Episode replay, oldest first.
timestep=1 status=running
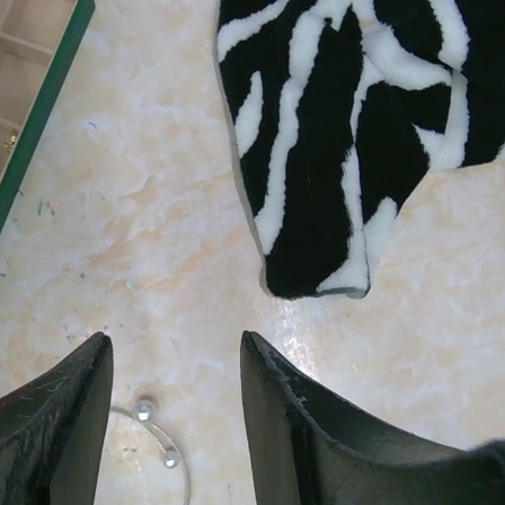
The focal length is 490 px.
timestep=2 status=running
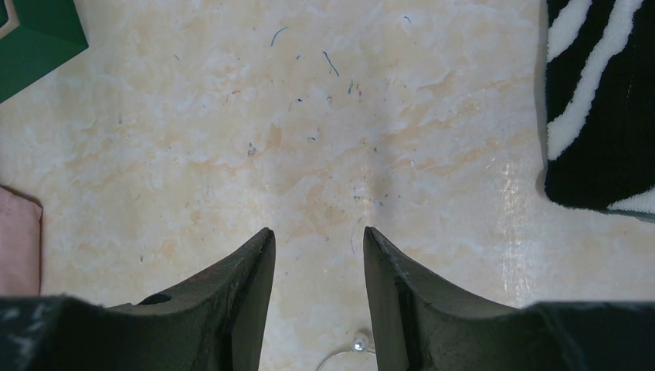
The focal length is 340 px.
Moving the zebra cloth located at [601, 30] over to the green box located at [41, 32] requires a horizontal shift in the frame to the left.
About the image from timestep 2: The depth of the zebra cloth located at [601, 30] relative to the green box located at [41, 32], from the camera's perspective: closer.
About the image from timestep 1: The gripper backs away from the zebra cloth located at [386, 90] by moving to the left.
